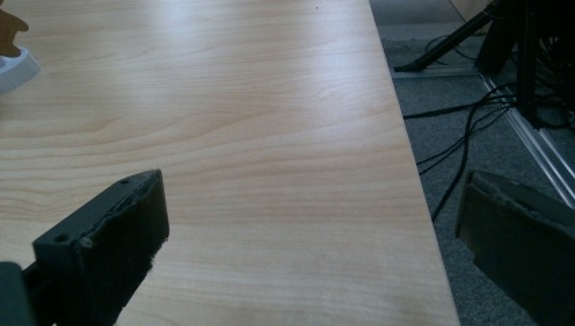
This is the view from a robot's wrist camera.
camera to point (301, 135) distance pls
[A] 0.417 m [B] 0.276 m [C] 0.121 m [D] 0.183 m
D
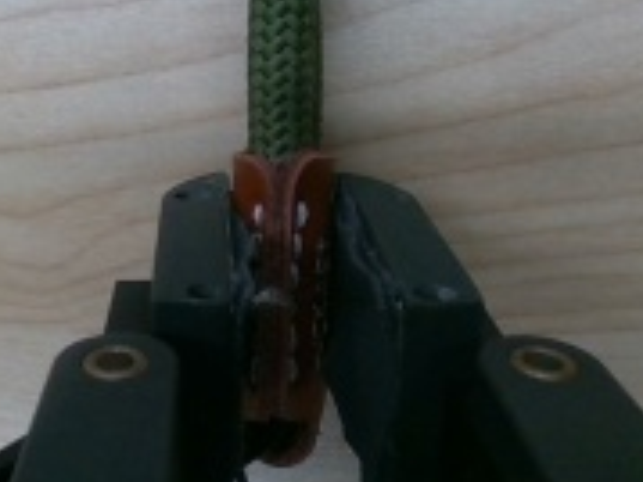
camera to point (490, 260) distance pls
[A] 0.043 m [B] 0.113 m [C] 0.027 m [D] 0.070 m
B
